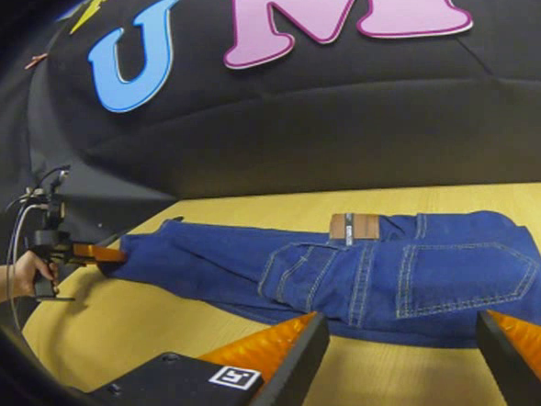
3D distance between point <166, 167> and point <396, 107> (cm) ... 57
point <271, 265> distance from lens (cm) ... 35
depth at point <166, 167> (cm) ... 73
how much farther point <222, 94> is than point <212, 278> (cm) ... 14
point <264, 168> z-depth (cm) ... 60
